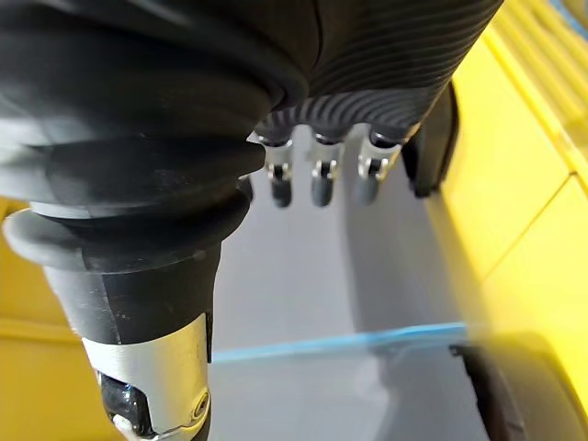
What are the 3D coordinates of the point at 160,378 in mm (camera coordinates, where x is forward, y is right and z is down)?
(91, -42, 48)

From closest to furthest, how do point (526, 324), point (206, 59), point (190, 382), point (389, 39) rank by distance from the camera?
point (206, 59) < point (389, 39) < point (190, 382) < point (526, 324)

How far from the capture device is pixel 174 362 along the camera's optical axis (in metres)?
0.089

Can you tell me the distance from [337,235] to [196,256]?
69.4 cm

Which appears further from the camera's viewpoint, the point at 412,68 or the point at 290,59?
the point at 412,68

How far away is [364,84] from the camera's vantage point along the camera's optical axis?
3.28 inches

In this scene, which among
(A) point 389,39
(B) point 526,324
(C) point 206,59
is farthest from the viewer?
(B) point 526,324

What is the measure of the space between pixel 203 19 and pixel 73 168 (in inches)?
1.28

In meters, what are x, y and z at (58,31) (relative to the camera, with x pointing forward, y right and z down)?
(0.035, -0.030, -0.027)

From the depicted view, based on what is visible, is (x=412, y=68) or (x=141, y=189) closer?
(x=141, y=189)

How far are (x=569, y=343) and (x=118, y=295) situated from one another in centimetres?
29.6

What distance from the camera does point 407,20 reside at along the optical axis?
2.46 inches

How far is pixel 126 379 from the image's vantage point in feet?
0.287

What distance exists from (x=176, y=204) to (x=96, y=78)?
0.087 feet

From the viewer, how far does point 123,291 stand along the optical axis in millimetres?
71

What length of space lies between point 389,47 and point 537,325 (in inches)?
11.47

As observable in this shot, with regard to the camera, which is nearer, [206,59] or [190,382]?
[206,59]

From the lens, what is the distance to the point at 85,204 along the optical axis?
5.1cm

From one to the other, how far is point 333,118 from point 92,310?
0.312 ft

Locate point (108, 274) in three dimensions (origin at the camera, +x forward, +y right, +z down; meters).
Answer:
(0.063, -0.041, 0.010)

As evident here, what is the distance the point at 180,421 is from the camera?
10.3cm

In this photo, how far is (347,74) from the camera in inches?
3.06

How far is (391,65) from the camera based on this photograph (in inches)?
3.02
